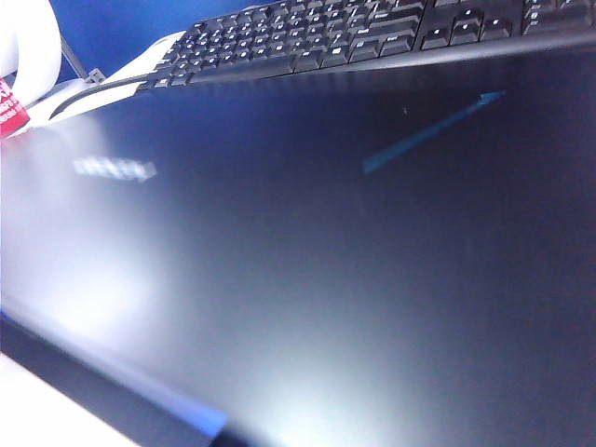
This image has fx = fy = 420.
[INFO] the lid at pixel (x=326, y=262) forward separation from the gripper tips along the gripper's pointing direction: 2.7 in
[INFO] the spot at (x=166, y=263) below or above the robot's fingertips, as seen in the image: Above
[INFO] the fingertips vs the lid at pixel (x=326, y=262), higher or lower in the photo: Lower
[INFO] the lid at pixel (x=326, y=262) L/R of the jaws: Right
